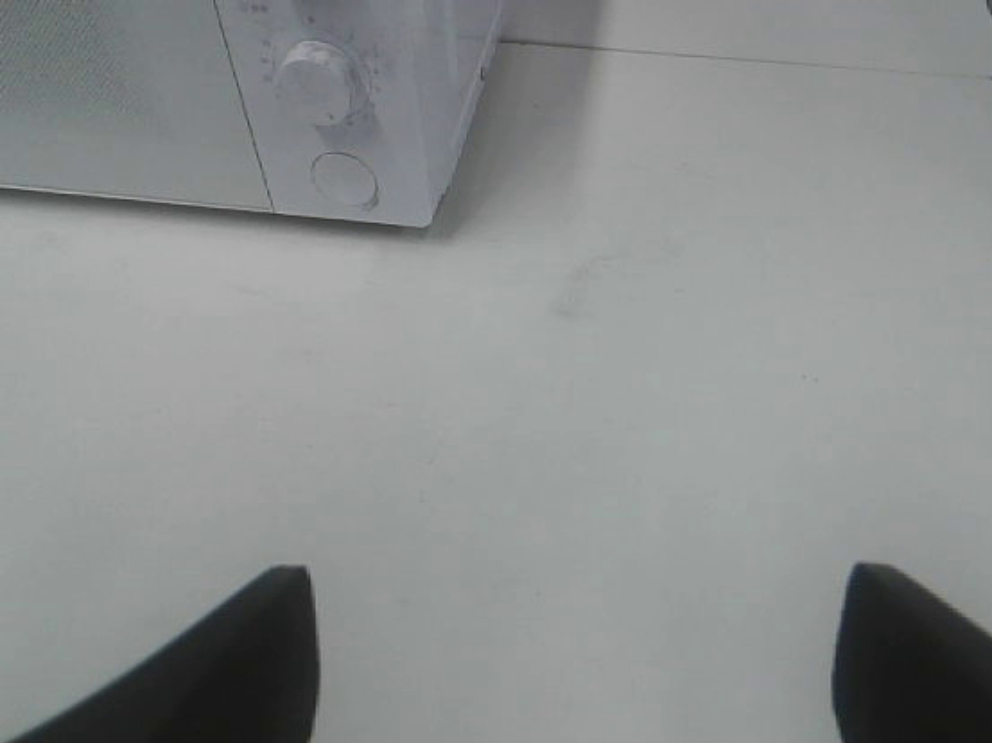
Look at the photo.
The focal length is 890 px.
- jaw alignment to the round button near (345, 180) (centimeters; count left and down as positive): [+12, -1]
- jaw alignment to the round white knob near (320, 88) (centimeters; count left and down as positive): [+12, -6]
- the round button near (345, 180) range from camera (centimeters): 50
